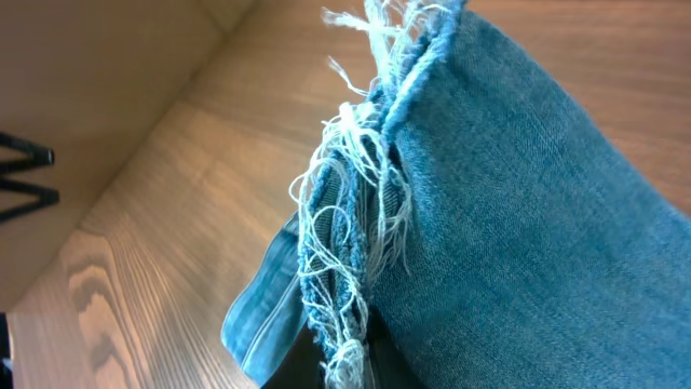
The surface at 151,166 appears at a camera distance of 24.5 inches.
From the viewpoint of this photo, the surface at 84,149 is 24.9 inches away.
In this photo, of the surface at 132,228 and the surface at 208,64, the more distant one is the surface at 208,64.
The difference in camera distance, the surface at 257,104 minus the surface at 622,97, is 10.3 inches.
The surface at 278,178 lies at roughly 17.5 inches from the camera.
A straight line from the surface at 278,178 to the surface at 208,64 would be 15.7 inches long.
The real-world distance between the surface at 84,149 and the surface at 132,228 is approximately 7.9 inches.
